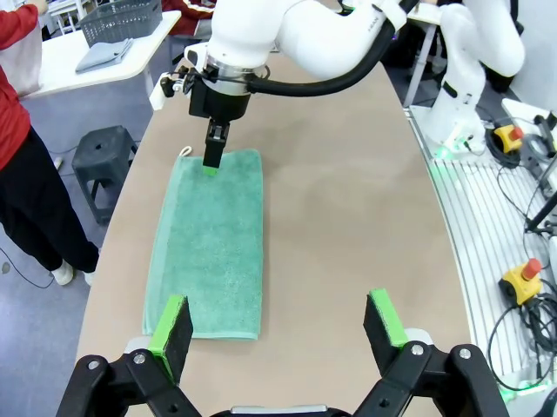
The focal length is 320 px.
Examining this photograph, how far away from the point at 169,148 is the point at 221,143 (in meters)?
0.19

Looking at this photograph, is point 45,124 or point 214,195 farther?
point 45,124

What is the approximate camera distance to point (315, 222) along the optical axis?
518 mm

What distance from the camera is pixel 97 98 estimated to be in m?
2.25

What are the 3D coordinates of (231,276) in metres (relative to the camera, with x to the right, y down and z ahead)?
(-0.068, 0.091, 0.456)

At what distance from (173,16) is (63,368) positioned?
165.7 centimetres

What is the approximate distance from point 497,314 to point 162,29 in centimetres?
141.4

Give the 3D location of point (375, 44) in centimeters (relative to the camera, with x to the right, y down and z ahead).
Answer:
(12.5, -21.6, 34.7)

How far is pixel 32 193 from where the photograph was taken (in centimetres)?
77.5

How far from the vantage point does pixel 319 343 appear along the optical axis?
405 millimetres

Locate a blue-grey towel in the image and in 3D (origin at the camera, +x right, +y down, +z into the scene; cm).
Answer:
(105, 54), at (-57.8, -54.2, 85.7)

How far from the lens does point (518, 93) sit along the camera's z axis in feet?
8.09

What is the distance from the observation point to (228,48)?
0.37 m

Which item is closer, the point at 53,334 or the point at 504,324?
the point at 504,324

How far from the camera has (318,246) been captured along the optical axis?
492mm

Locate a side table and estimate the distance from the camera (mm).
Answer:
(88, 76), 832 mm

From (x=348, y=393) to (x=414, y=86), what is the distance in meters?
2.16

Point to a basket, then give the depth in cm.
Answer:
(123, 16), 91.4 cm

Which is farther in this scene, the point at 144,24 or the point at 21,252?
the point at 21,252

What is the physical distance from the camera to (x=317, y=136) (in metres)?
0.64
